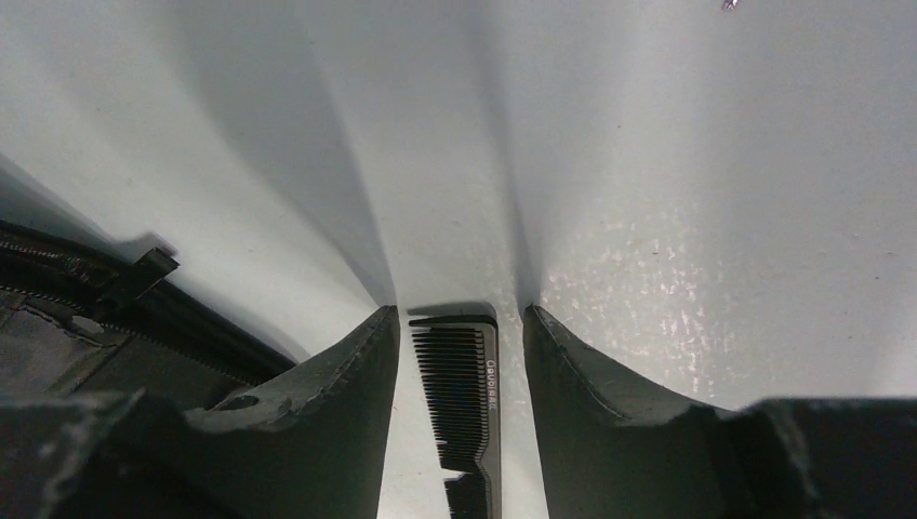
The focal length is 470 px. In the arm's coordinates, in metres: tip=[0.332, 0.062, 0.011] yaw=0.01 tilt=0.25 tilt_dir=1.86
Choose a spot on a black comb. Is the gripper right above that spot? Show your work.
Black comb: at (453, 340)
Going straight down, the gripper lands at: (460, 312)
Offset right in the image: about -0.002 m
Offset up in the image: about -0.012 m
Image right, in the arm's axes = (cos(yaw), sin(yaw)) = (cos(0.01), sin(0.01)) = (1.000, 0.010)
Image up, in the arm's axes = (-sin(yaw), cos(yaw)) = (-0.010, 1.000)
Move = offset right * image right + offset up * image up = -0.002 * (1.000, 0.010) + (-0.012) * (-0.010, 1.000) = (-0.002, -0.012) m
New position = tip + move = (0.332, 0.062) + (-0.002, -0.012) = (0.330, 0.050) m
Length of the move = sqrt((-0.002)^2 + (-0.012)^2) = 0.012 m
Lined up (within 0.02 m)? 0.012 < 0.02, so yes
